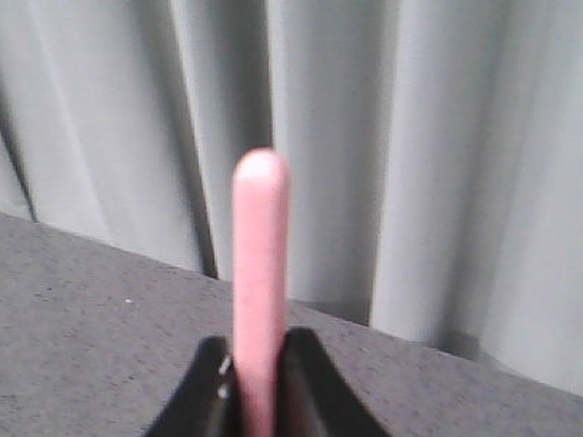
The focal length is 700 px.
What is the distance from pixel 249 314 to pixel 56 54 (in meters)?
0.52

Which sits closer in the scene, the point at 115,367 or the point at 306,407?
the point at 306,407

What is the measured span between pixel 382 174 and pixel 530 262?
0.12m

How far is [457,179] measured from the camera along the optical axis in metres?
0.51

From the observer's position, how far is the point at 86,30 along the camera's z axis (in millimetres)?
530

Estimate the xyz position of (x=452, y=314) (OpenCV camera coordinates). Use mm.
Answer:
(132, 79, 592)

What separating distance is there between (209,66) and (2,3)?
20.6 cm

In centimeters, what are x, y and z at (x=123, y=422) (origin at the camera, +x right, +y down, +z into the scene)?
(-12.4, 15.0, 51.9)

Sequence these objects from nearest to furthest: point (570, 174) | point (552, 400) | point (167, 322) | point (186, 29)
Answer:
1. point (570, 174)
2. point (186, 29)
3. point (552, 400)
4. point (167, 322)

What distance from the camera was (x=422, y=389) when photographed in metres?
0.54

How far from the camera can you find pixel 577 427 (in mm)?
517

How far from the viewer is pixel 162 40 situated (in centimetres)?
54.4

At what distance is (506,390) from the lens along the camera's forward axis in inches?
21.36

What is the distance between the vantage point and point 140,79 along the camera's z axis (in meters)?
0.55

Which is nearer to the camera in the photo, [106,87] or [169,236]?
[106,87]

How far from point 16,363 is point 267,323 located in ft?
1.71

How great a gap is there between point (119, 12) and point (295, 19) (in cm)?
14.5

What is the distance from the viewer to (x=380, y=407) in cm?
53.0

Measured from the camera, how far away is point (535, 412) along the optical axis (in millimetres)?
527

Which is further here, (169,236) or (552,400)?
(169,236)

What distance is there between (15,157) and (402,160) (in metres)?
0.40

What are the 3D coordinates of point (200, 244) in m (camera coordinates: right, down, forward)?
(-0.085, 0.025, 0.655)

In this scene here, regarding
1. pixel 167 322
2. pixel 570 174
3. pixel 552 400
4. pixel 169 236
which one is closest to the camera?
pixel 570 174
